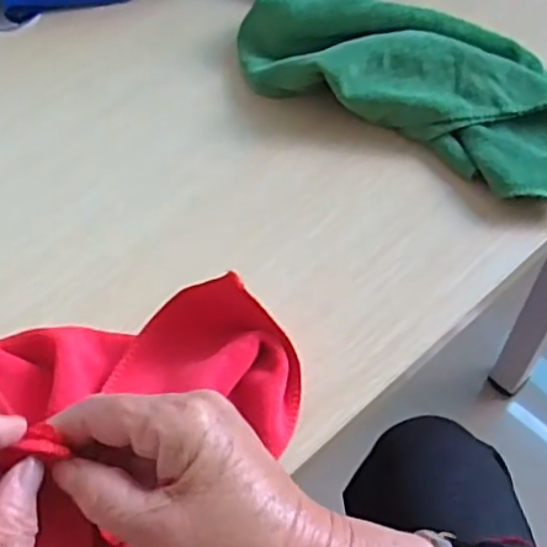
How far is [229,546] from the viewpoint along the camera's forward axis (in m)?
0.252

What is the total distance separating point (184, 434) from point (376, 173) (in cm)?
32.7

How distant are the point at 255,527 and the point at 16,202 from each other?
14.82 inches

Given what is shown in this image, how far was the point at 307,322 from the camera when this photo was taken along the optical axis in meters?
0.468

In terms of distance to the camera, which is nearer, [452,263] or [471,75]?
[452,263]

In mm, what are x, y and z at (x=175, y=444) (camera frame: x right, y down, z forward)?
(-37, 64, 259)

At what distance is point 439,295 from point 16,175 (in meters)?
0.336

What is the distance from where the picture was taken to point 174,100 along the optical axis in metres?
0.595

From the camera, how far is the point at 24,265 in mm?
505

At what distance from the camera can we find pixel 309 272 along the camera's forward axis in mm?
492

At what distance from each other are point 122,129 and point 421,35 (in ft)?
0.804

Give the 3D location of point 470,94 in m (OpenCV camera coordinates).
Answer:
(0.147, -0.133, 0.550)

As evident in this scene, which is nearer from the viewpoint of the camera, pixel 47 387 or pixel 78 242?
pixel 47 387

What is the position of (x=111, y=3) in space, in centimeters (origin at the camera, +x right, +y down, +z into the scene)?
(-15.4, -25.3, 68.9)

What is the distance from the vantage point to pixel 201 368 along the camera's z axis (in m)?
0.419

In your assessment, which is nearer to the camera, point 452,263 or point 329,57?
point 452,263

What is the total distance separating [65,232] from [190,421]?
302 mm

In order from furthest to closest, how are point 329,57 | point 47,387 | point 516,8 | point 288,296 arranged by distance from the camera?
point 516,8, point 329,57, point 288,296, point 47,387

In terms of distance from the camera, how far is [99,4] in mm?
689

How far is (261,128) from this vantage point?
0.573m

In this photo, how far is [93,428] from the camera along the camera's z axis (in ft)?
0.896

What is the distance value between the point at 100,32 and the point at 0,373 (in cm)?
36.7

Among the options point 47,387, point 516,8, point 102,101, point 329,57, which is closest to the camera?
point 47,387
